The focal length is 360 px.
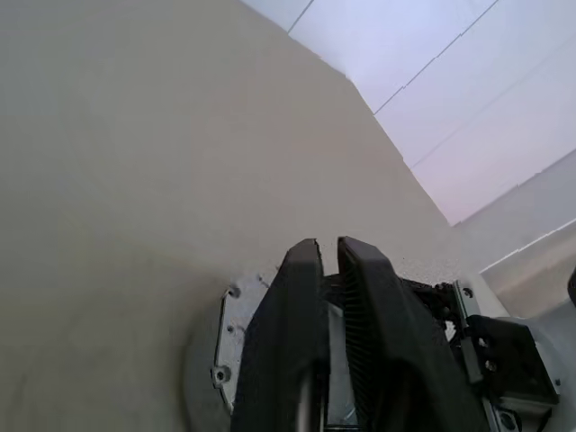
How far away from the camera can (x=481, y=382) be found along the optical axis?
15.0cm

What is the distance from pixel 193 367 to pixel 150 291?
0.04m

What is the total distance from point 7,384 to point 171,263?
0.272 feet

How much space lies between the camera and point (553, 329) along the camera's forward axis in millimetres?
164

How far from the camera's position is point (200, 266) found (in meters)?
0.20

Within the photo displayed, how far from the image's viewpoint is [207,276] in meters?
0.19

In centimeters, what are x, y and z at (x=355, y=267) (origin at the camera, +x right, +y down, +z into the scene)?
(1.4, 1.0, 7.6)

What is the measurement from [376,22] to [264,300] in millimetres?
749

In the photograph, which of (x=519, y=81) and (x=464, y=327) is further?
(x=519, y=81)

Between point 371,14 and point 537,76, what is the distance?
472 mm

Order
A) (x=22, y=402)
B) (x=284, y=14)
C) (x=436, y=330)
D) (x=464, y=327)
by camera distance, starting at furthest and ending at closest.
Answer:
(x=284, y=14) > (x=464, y=327) > (x=22, y=402) > (x=436, y=330)

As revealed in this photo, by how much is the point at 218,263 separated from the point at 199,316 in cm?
3.8

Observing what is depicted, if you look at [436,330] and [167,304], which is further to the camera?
[167,304]

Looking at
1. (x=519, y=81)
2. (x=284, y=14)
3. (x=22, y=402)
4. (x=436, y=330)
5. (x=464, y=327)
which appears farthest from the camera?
(x=519, y=81)

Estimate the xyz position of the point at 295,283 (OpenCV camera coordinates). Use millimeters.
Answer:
(1, 13, 73)

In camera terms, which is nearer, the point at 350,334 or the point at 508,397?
the point at 350,334

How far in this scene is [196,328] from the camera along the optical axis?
0.17 meters

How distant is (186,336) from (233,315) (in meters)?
0.03

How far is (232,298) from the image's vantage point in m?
0.17

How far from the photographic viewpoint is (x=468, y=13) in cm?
71.8

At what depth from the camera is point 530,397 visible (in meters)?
0.14

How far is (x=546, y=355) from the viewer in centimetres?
15.7

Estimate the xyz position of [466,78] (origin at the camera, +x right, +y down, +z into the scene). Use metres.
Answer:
(0.418, -0.331, 0.830)
